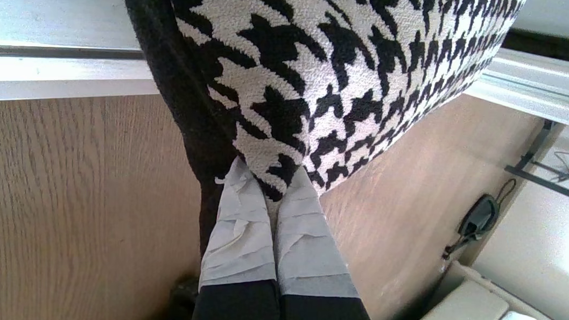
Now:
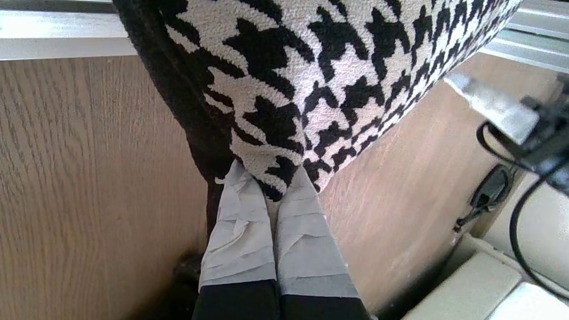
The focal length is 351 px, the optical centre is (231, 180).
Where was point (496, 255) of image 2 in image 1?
[483, 283]
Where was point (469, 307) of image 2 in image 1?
out of view
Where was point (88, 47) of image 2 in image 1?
[110, 87]
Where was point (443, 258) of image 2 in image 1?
[432, 285]
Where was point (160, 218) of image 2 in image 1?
[161, 241]
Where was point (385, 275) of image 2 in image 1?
[374, 301]
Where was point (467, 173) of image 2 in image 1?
[455, 203]
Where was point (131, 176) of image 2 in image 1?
[136, 200]
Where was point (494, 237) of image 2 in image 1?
[482, 265]
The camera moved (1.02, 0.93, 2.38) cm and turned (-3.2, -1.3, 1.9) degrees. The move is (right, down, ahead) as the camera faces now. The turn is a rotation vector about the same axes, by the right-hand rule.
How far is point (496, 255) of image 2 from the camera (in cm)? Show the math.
In image 1: (483, 283)
Lens distortion: small
Without the rotation = (483, 283) rotated by (3.2, 1.3, -1.9) degrees = (495, 255)
Disparity in x = 495 - 496 = -1 px, too small to triangulate
Estimated depth ≈ 175.9 cm
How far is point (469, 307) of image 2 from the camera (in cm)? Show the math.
In image 1: out of view, so can't triangulate
Estimated depth ≈ 160.8 cm
